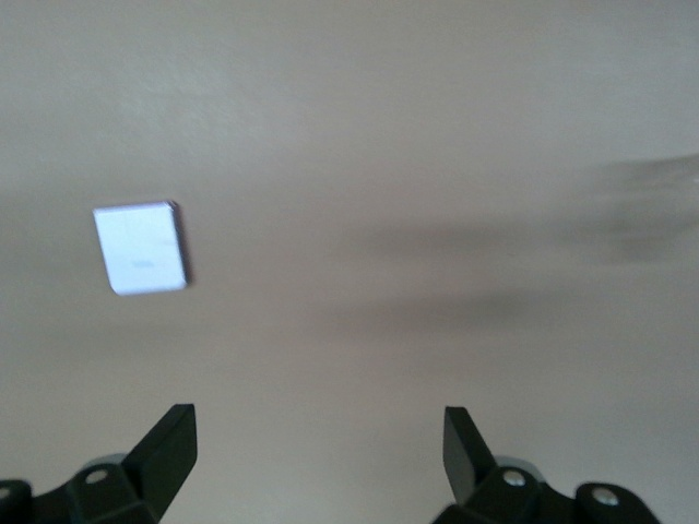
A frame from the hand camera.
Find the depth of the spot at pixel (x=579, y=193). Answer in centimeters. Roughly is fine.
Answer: 42cm
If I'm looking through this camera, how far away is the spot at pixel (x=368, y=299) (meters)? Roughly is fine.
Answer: 0.44m
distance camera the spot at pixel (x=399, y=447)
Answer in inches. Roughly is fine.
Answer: 19in
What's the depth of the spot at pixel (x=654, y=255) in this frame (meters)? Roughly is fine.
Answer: 0.43m
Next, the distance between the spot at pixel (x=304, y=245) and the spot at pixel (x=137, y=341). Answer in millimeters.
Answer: 212mm
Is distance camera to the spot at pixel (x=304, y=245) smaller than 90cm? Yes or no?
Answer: yes
